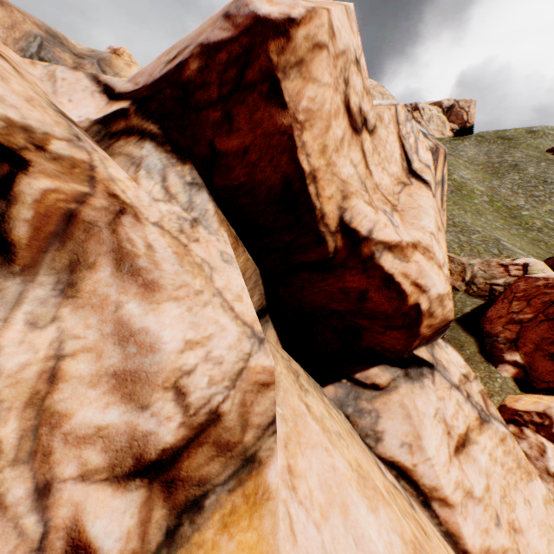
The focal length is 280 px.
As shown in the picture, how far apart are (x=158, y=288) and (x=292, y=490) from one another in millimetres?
3510

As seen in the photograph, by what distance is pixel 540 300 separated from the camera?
595 inches

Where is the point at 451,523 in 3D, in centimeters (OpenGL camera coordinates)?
(404, -571, -642)

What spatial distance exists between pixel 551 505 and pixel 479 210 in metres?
37.0

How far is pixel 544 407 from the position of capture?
1102cm

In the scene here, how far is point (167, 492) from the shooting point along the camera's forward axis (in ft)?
10.9

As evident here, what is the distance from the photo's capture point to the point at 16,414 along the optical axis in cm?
292

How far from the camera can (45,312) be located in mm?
3178

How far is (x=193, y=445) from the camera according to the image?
140 inches

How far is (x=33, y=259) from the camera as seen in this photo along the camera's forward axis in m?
3.16

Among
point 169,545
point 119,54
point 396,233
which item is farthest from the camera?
point 119,54

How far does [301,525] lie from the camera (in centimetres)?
375

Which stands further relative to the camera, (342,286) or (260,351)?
(342,286)

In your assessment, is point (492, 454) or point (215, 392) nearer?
point (215, 392)

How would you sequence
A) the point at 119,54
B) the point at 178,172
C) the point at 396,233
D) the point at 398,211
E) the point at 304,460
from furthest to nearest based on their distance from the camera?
1. the point at 119,54
2. the point at 398,211
3. the point at 396,233
4. the point at 178,172
5. the point at 304,460

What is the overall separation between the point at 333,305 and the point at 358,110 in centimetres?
467

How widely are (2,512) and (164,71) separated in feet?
22.0

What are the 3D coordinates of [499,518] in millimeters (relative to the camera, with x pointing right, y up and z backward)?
(5407, -5892, -6746)

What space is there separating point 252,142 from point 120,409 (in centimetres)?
469

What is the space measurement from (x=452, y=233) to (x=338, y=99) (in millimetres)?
27698

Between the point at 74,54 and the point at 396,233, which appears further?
the point at 74,54

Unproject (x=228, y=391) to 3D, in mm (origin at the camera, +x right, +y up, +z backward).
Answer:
(-669, -1598, -3859)

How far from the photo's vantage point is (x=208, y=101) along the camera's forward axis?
4949 millimetres
